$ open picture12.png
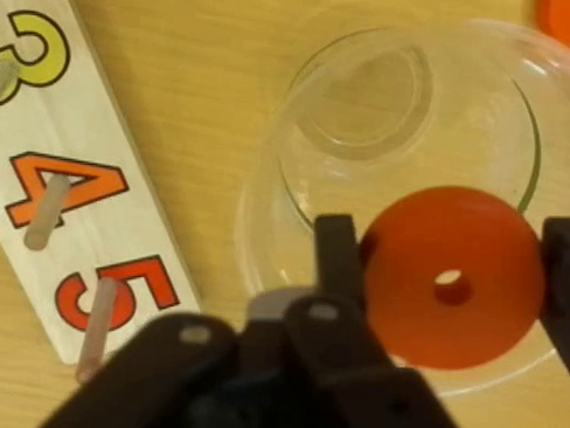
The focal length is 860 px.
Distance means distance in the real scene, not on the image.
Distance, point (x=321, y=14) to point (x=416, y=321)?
Roughly 0.138 meters.
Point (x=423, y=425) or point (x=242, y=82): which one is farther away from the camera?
Point (x=242, y=82).
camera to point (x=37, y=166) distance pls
Roughly 0.282 meters.
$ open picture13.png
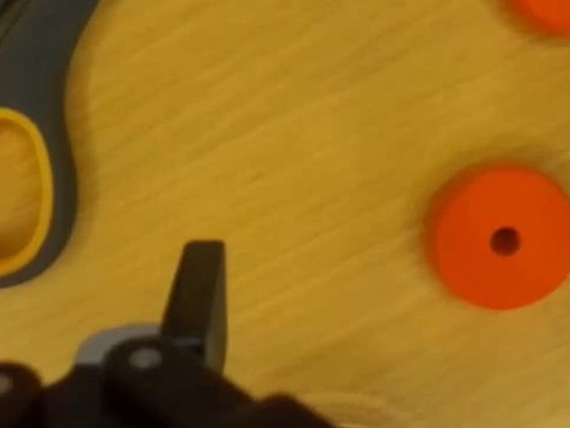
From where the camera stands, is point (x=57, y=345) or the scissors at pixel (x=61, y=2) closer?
The scissors at pixel (x=61, y=2).
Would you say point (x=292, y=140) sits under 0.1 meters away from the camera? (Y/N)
N.
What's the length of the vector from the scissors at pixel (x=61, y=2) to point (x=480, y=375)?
Roughly 0.143 meters.
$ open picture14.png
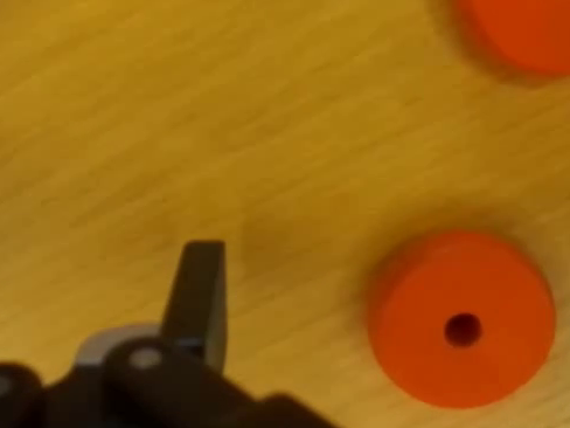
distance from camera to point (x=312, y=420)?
Roughly 0.096 meters.
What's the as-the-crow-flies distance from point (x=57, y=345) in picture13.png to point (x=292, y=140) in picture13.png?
Roughly 0.081 meters.
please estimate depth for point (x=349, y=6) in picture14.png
Roughly 0.157 meters.
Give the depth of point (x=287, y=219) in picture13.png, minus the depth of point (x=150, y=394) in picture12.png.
0.110 meters.
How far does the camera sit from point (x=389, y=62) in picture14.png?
Roughly 0.161 meters.
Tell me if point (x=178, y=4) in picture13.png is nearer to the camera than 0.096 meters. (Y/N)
N.
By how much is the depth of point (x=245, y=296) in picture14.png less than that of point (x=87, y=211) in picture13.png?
0.037 meters.
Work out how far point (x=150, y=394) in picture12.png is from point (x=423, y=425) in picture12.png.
Roughly 0.034 meters.
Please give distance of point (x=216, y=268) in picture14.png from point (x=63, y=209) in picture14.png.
Roughly 0.043 meters.
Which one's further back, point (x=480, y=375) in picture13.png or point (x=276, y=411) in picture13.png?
Point (x=480, y=375) in picture13.png.
